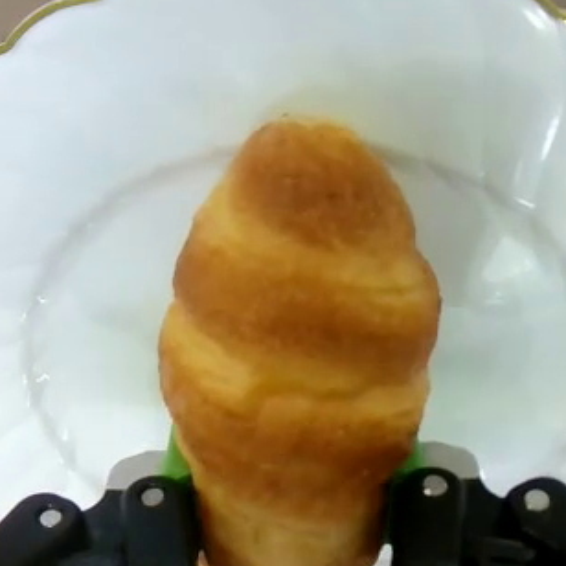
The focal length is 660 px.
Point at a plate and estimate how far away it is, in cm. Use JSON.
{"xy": [24, 184], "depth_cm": 12.8}
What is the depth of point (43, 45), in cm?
11.0
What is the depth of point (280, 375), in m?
0.103
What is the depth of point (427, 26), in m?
0.103
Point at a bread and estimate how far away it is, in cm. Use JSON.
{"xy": [298, 294], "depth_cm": 10.2}
